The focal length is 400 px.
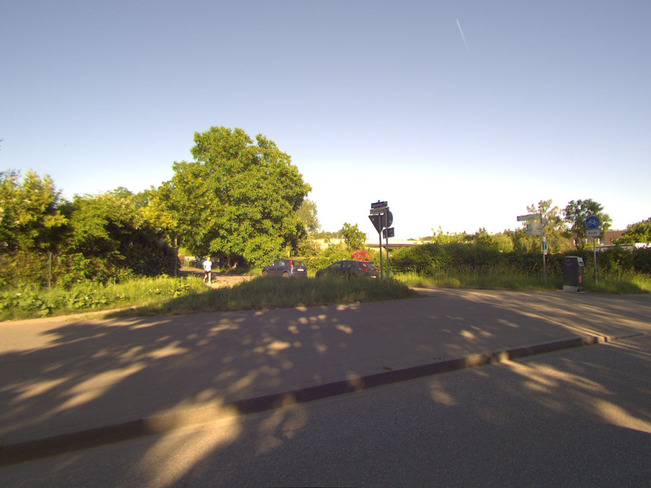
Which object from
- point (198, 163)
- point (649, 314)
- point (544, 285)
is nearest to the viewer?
point (649, 314)

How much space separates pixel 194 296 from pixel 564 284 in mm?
15503

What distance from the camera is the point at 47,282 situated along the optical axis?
1122 cm

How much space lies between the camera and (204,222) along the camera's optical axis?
24.0 m

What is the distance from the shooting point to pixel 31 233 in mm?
11606

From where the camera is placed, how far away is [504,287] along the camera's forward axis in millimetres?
15362

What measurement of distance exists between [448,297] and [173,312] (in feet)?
25.4

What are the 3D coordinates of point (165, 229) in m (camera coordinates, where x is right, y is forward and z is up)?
(-7.54, 18.67, 0.67)

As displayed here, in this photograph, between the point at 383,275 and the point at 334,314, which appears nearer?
the point at 334,314

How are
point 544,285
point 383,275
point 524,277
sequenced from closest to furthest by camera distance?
point 383,275 → point 544,285 → point 524,277

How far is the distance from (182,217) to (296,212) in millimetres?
18575

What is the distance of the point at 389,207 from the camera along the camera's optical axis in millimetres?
14389

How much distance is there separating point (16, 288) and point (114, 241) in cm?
545

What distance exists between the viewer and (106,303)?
9.09m

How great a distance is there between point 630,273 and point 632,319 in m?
12.6

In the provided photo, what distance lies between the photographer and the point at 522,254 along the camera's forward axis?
23.1 meters

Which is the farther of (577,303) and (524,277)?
(524,277)

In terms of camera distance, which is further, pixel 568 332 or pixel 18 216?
pixel 18 216

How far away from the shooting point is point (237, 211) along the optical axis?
39737 mm

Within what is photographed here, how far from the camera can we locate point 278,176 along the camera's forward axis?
3844cm

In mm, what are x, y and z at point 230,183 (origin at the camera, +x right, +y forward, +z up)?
(-8497, 35358, 5202)

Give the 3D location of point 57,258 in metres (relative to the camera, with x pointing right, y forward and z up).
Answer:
(-8.54, 12.53, -0.46)

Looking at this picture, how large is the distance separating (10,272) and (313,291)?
866 cm
